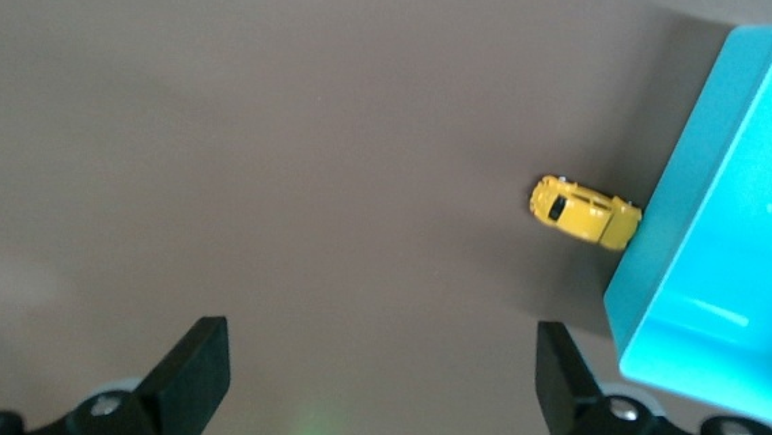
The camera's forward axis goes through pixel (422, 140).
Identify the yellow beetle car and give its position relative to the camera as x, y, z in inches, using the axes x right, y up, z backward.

(6.3, -2.8, -19.5)

